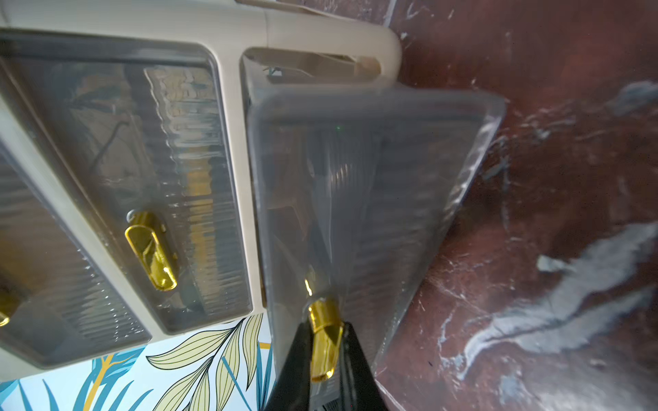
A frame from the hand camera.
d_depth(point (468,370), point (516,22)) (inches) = 1
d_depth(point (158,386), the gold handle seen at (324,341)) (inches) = 22
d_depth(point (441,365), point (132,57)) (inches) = 2
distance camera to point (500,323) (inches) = 4
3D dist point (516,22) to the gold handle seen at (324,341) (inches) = 5
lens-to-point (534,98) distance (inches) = 3
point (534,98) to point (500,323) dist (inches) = 4
